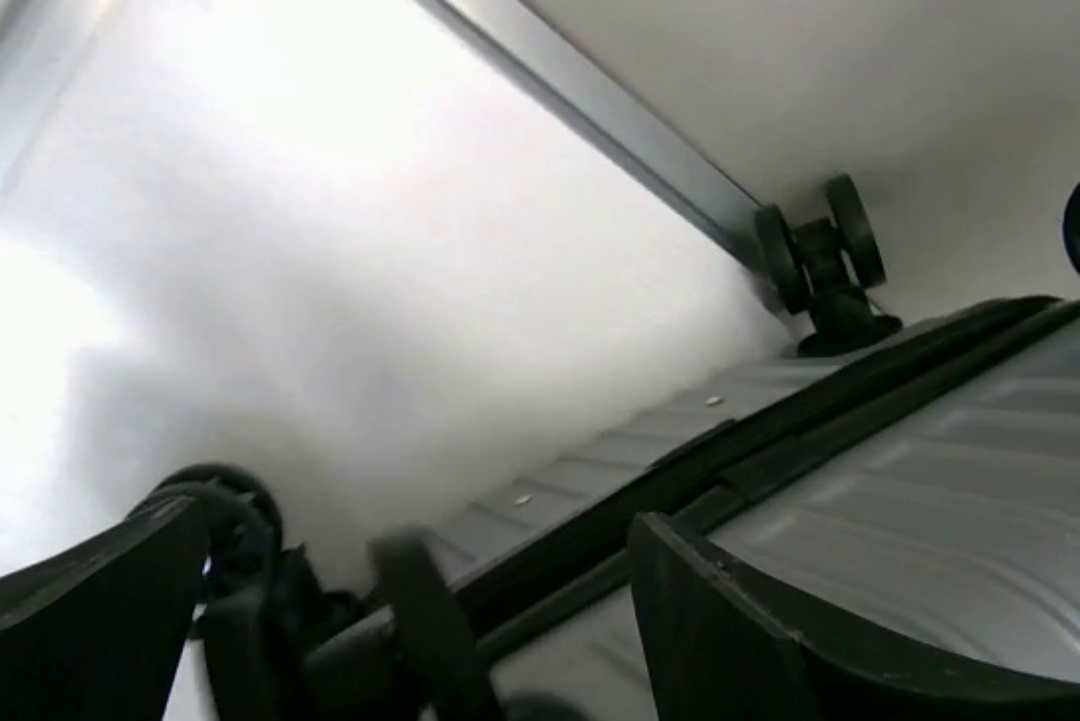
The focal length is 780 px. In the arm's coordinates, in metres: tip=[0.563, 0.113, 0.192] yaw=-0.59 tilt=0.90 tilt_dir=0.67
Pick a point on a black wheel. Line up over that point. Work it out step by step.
Black wheel: pixel (427, 638)
Spot straight below the gripper: (279, 461)
Gap right in the picture ≈ 0.001 m
Gap up in the picture ≈ -0.021 m
Picture right, in the arm's axes = (cos(yaw), sin(yaw)) = (cos(-0.59), sin(-0.59)) = (0.831, -0.556)
Picture up, in the arm's axes = (-sin(yaw), cos(yaw)) = (0.556, 0.831)
Move = gap right × picture right + gap up × picture up = 0.001 × (0.831, -0.556) + (-0.021) × (0.556, 0.831) = (-0.011, -0.018) m
Target = tip + move = (0.563, 0.113) + (-0.011, -0.018) = (0.552, 0.095) m
Distance to move = √((-0.011)² + (-0.018)²) = 0.021 m
Already lined up (within 0.02 m)? 0.021 ≥ 0.02, so no
